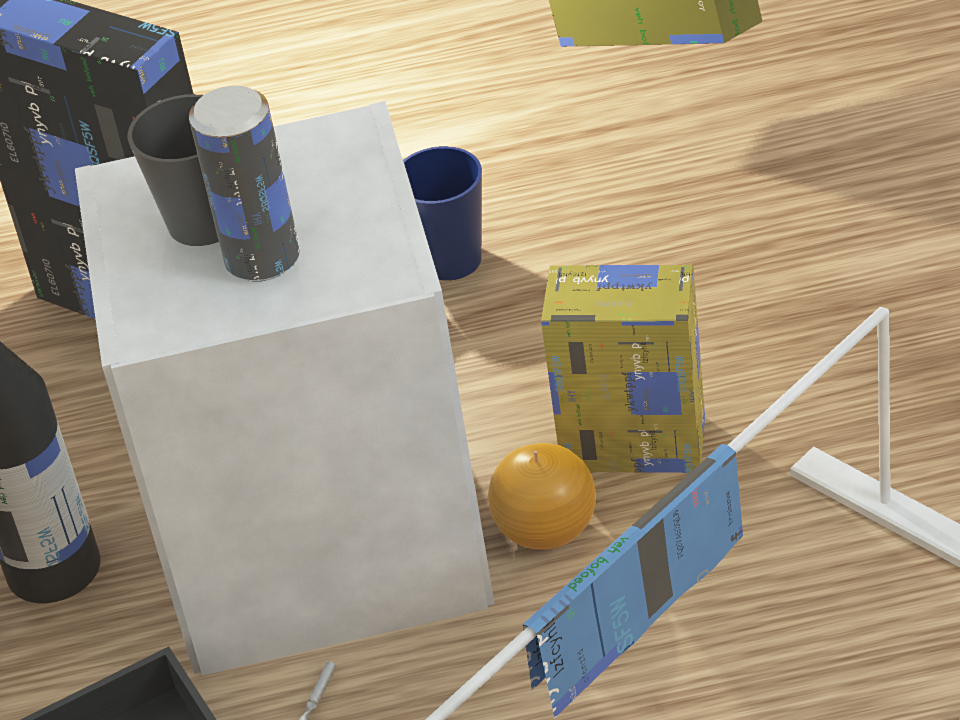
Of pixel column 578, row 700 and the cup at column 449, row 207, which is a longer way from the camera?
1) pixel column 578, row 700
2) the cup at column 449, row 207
2
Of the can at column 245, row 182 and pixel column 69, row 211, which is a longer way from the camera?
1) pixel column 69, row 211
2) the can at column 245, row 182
1
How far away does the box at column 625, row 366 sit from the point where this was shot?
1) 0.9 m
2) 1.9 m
2
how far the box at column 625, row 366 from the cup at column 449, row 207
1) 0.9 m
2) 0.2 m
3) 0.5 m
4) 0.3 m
4
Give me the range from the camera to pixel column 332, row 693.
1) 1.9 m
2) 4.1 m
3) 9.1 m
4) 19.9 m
1
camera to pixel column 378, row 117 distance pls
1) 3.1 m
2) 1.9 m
2
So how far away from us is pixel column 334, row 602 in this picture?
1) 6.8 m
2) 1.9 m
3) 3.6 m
2
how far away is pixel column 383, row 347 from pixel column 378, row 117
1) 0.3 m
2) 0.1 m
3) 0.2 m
3
